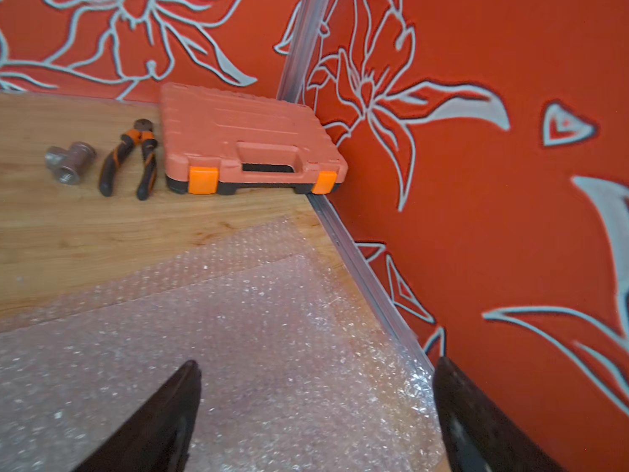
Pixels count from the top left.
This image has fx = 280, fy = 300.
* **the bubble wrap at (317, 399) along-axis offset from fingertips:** 10.1 cm.
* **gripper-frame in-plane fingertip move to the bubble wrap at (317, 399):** 0.3 cm left, 17.5 cm down.
